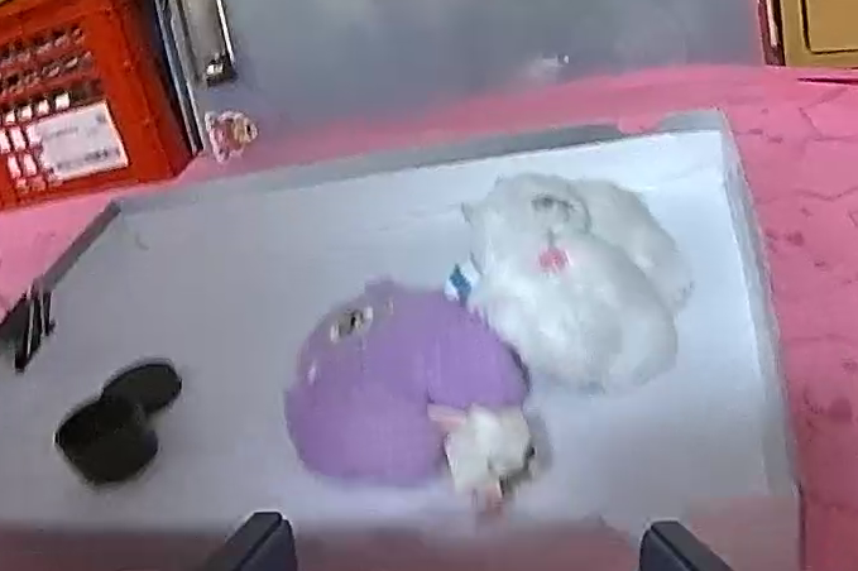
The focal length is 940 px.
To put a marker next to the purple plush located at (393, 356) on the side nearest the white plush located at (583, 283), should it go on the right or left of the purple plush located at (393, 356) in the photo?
Right.

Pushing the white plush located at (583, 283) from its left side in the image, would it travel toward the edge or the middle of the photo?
The edge.

